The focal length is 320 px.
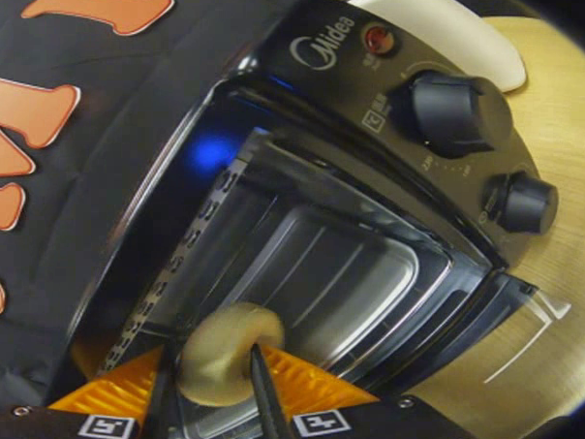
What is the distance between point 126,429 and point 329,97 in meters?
0.111

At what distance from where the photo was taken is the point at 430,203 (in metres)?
0.104

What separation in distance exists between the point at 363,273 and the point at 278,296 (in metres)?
0.092

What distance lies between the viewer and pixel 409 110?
8.5 centimetres

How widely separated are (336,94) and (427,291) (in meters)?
0.120

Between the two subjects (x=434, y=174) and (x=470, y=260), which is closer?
(x=434, y=174)

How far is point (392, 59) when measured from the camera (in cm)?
8.1

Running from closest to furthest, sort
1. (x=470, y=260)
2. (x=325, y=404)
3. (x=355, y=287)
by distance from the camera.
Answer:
1. (x=325, y=404)
2. (x=470, y=260)
3. (x=355, y=287)

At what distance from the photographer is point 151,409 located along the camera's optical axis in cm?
7.1

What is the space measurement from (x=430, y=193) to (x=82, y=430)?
128 millimetres

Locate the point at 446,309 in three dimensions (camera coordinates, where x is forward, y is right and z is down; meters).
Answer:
(0.147, 0.084, 0.050)

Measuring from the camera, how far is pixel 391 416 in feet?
0.224

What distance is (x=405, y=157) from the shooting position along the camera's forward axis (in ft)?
0.294

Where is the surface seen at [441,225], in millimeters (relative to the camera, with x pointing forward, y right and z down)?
(114, 59, 1)

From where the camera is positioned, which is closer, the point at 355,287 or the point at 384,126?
the point at 384,126

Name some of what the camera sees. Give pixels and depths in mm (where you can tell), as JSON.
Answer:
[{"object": "black toaster oven", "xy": [354, 170]}, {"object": "tray", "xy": [335, 266], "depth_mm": 201}, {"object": "red lamp", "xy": [379, 39], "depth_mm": 79}]

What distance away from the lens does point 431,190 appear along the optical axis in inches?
3.88

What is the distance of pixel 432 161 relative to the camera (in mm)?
93
